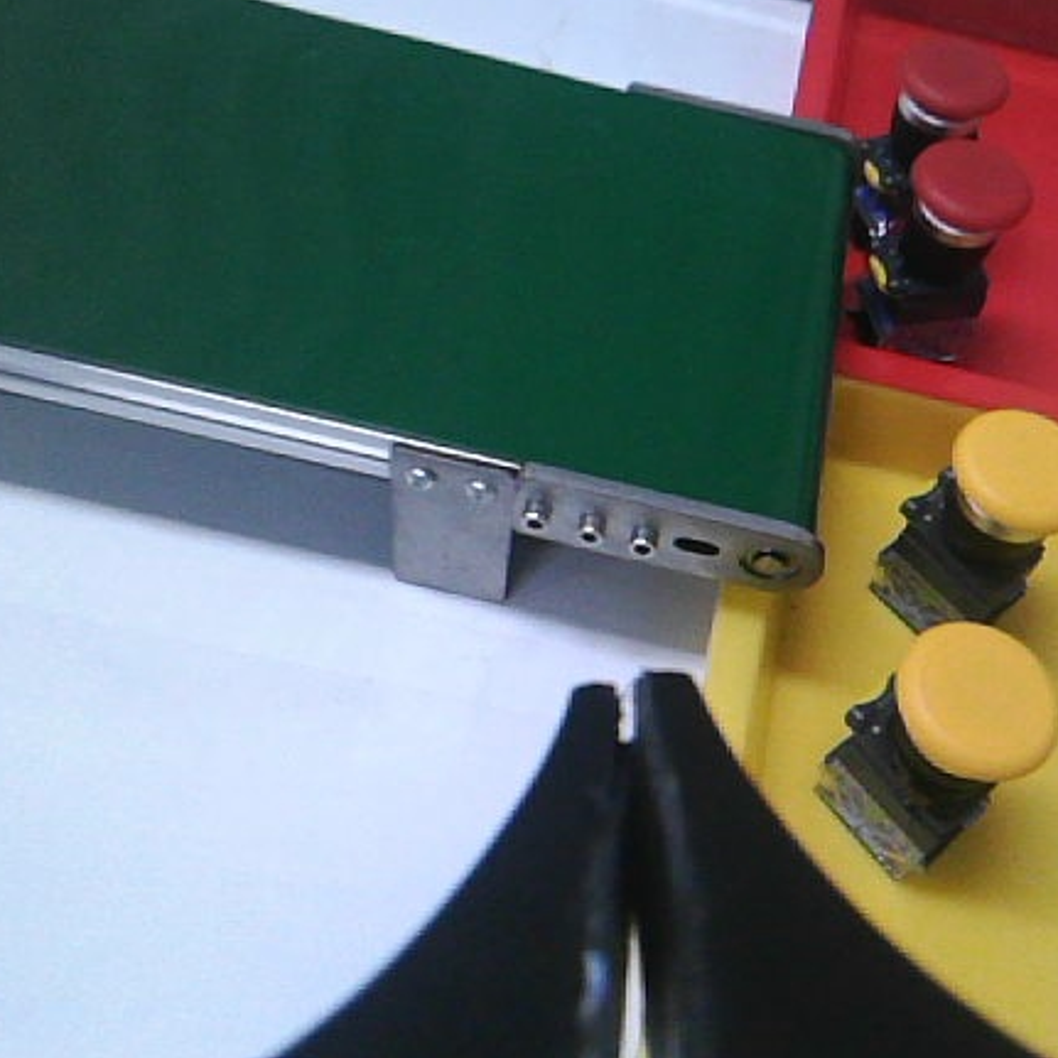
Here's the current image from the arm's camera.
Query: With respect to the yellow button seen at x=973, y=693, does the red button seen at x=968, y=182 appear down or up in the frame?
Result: up
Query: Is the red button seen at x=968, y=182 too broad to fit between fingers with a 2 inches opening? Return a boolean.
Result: false
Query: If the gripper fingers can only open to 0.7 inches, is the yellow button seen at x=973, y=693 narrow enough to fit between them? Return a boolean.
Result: false
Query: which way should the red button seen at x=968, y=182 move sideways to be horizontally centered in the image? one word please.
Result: left
